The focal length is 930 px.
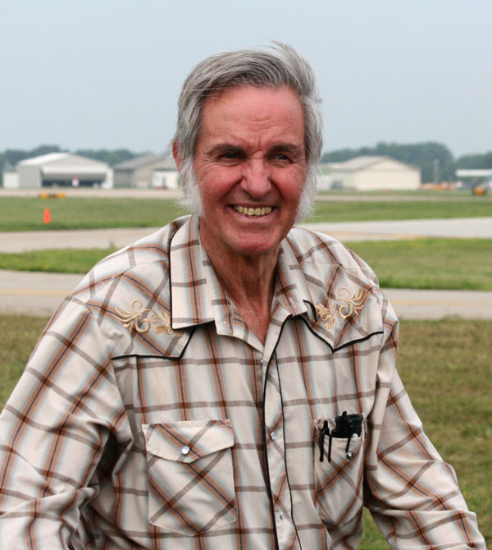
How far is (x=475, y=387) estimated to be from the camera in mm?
6504

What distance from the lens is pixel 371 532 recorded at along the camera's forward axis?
427 centimetres

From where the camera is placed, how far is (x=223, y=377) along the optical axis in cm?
188

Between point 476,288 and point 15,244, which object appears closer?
point 476,288

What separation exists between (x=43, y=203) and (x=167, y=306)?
167 feet

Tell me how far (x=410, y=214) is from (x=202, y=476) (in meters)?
35.9

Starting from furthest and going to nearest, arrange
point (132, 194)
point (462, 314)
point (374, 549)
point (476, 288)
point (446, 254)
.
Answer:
point (132, 194)
point (446, 254)
point (476, 288)
point (462, 314)
point (374, 549)

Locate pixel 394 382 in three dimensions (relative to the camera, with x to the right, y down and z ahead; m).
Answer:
(0.33, 0.24, 2.10)

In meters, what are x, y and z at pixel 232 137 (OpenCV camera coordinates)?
(-0.03, -0.28, 1.91)

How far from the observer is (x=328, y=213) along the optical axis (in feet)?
123

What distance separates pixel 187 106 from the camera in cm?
194

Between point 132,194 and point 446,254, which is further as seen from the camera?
point 132,194

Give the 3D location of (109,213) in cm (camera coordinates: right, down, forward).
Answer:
(-548, -245, 3750)

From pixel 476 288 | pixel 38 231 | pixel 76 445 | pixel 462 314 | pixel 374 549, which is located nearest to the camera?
pixel 76 445

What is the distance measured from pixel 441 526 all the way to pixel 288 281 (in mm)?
627

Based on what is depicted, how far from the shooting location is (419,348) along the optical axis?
25.3 ft

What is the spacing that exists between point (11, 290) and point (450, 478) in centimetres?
1012

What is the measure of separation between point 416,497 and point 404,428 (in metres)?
0.15

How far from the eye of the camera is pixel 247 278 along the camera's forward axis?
6.73 ft

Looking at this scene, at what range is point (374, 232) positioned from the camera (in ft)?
78.3

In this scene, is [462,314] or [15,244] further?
[15,244]

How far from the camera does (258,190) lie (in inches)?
76.5

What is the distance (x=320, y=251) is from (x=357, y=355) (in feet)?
1.02
